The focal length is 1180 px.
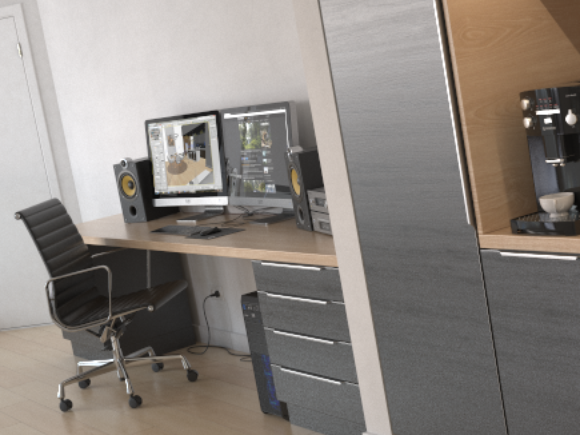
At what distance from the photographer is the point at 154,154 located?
6239 mm

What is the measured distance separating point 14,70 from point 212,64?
233 centimetres

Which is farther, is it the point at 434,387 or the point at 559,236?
the point at 434,387

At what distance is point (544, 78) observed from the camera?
3647 millimetres

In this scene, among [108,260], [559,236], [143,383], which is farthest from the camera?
[108,260]

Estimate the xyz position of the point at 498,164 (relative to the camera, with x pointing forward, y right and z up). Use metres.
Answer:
(3.56, 0.61, 0.15)

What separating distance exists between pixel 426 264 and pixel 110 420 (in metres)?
2.15

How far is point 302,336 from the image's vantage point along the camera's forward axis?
14.8 ft

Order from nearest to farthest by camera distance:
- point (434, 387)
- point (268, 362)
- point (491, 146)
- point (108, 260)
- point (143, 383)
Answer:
point (491, 146)
point (434, 387)
point (268, 362)
point (143, 383)
point (108, 260)

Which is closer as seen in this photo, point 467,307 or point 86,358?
point 467,307

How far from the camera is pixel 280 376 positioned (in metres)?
4.74

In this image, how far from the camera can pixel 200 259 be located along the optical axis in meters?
6.44

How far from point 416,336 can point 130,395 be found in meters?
2.01

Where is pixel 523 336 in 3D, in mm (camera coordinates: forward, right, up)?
(3477, 675, -347)

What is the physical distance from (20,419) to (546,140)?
325cm

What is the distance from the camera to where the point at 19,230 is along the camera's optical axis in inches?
310

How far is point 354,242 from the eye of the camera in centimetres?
409

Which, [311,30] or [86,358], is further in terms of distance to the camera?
[86,358]

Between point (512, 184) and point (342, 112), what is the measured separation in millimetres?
682

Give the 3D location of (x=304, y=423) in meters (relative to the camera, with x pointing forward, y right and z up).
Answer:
(4.75, 0.06, -0.83)

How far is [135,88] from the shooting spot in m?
6.65

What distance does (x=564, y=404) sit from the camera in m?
3.39

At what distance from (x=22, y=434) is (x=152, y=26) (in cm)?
228
